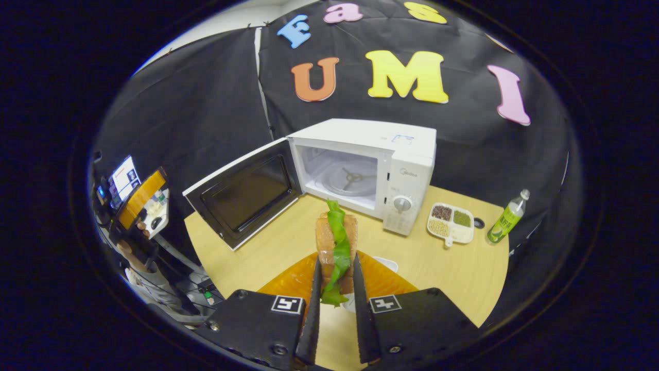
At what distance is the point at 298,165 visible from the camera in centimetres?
57.4

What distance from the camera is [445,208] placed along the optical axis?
1.538 ft

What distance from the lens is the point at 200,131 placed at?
81.8 cm

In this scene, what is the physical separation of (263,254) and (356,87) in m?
0.835

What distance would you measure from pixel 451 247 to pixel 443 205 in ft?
0.638

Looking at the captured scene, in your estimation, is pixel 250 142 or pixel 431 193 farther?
pixel 250 142

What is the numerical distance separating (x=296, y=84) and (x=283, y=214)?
75.9cm

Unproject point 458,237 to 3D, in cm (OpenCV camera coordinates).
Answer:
(37.3, 16.0, 35.9)

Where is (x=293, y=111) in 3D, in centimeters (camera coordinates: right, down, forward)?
(-22.3, -52.2, 86.5)

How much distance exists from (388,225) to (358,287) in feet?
1.230

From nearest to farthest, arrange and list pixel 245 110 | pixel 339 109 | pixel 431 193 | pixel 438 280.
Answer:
pixel 438 280 → pixel 431 193 → pixel 339 109 → pixel 245 110

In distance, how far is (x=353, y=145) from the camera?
0.396 meters

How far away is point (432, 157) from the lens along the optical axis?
0.979 feet

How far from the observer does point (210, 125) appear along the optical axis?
2.783 feet

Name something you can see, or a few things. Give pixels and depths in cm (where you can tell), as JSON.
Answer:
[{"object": "sandwich", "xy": [335, 246], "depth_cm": 12.1}, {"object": "microwave oven", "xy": [386, 159], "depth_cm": 35.5}, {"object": "table", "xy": [453, 268], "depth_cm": 28.8}, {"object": "glass turntable", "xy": [350, 178]}, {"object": "white divided tray", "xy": [450, 221], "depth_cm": 41.4}, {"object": "small white dish", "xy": [386, 264]}]

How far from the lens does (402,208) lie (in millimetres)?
356

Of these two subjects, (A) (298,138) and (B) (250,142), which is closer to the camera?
(A) (298,138)

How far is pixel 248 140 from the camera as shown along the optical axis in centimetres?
102.1
